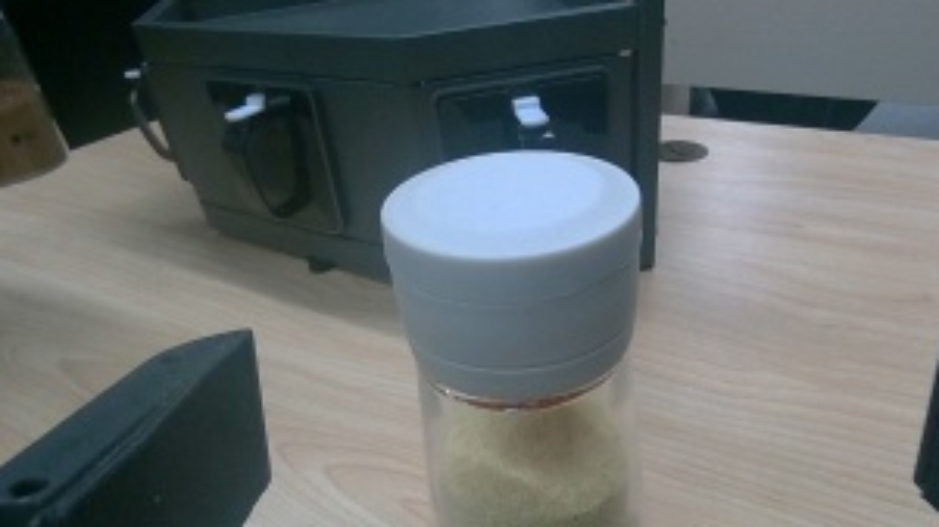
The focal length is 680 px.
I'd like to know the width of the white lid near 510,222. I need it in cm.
approximately 6.0 cm
